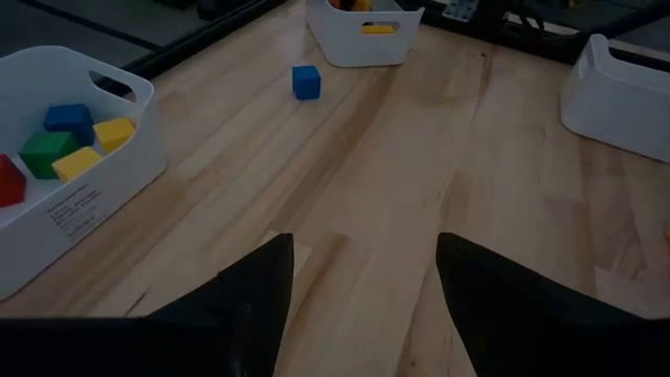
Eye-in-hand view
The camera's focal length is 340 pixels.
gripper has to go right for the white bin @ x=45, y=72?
No
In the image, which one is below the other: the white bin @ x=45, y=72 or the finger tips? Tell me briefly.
In the image, the finger tips are below the white bin @ x=45, y=72.
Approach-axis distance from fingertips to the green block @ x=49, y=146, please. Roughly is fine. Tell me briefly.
Along the tool axis, the green block @ x=49, y=146 sits beyond the tool tip by 0.18 m.
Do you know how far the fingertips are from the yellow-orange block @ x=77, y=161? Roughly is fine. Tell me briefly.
The straight-line distance between the gripper tips and the yellow-orange block @ x=77, y=161 is 0.28 m.
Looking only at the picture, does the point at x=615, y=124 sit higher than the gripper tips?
Yes.
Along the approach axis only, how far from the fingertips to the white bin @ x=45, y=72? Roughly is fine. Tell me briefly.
The gripper's remaining advance to be level with the white bin @ x=45, y=72 is 0.22 m.
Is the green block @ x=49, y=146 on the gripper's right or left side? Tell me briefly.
Measured against the claw, the green block @ x=49, y=146 lies left.
